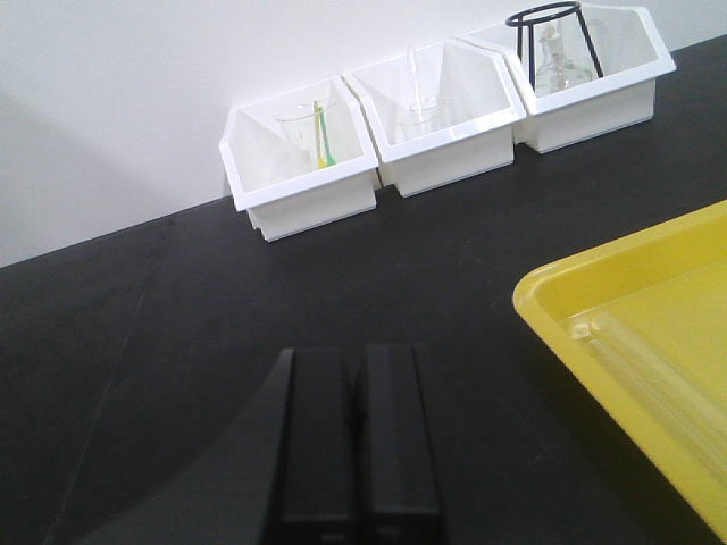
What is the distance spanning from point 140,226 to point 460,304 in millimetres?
541

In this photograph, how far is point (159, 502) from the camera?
0.07m

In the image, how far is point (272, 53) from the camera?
73.6 centimetres

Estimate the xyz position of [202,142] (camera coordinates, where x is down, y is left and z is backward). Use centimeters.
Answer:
(-14.9, 20.4, -77.2)

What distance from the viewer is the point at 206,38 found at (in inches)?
28.23

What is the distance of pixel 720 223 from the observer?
14.71 inches

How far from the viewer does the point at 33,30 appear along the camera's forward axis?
26.99 inches

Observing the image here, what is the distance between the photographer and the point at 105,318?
0.58 meters

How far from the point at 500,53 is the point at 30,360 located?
0.57m

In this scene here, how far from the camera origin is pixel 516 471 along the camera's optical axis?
0.920ft

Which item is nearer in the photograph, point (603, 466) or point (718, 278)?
point (603, 466)

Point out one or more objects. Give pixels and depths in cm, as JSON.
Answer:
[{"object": "yellow tray", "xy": [654, 340], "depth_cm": 33.4}]

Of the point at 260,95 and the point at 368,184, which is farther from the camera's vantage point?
the point at 260,95

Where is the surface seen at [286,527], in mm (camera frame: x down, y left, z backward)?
(36, 8, -73)

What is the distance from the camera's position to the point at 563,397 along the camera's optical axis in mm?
313

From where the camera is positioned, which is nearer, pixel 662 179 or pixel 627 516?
pixel 627 516

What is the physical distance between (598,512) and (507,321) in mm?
153

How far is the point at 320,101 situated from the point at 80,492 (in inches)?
21.22
